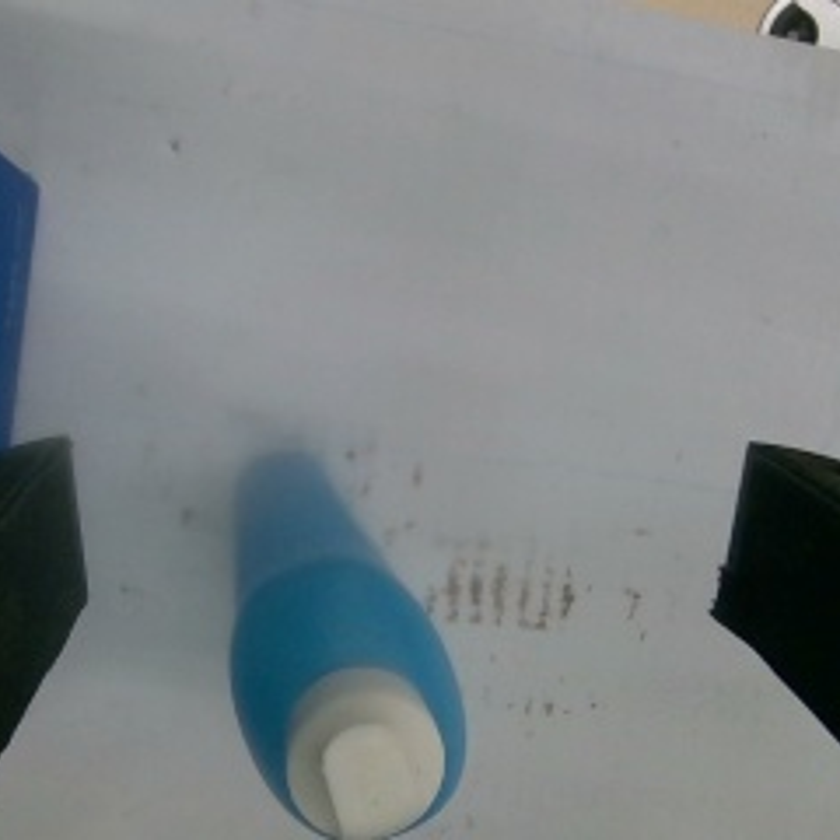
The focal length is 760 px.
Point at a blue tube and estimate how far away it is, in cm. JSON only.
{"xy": [334, 621], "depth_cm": 17.3}
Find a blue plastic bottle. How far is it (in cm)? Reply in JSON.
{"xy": [344, 673], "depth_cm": 15.9}
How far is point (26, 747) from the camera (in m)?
0.34
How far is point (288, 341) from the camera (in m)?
0.33
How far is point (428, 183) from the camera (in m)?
0.33
